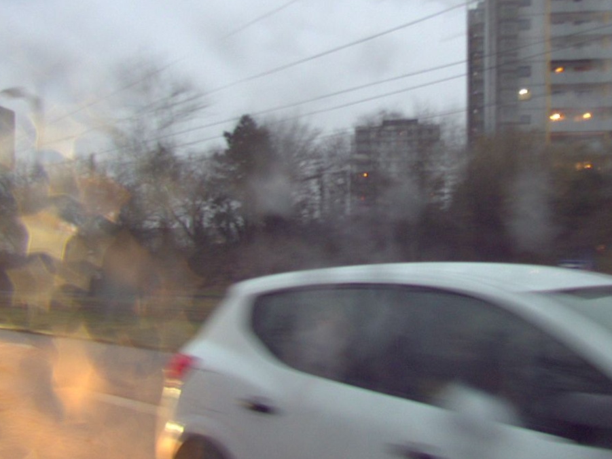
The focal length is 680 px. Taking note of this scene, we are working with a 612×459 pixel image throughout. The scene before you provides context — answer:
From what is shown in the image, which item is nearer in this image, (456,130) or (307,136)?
(456,130)

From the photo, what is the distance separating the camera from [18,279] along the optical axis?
77.2 m

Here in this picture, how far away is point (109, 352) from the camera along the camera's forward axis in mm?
13336

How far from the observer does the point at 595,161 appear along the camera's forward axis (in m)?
44.0

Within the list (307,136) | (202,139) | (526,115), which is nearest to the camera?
(526,115)

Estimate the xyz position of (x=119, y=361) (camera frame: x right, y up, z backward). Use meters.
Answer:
(-3.12, -2.18, -11.68)

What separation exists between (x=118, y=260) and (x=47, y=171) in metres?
26.1

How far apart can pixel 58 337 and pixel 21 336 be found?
5.31ft

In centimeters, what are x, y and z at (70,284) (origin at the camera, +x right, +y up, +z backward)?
(-2252, -526, -6744)

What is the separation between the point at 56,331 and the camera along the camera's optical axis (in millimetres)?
16235

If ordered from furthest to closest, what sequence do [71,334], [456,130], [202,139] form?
[456,130], [71,334], [202,139]

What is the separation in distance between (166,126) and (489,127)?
12.1 meters

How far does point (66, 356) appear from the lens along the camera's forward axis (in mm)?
12508

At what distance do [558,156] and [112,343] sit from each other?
3512 cm

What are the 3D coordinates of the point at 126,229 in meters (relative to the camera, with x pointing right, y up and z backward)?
(-17.01, -0.02, -66.53)

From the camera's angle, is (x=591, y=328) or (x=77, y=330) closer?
(x=591, y=328)

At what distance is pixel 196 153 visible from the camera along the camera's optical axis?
14829 mm

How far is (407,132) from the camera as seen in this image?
4212cm

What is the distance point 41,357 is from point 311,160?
120 feet

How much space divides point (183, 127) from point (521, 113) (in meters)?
8.06

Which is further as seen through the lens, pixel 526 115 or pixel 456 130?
pixel 456 130

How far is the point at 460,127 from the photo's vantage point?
23412 millimetres

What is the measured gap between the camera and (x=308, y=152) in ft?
166
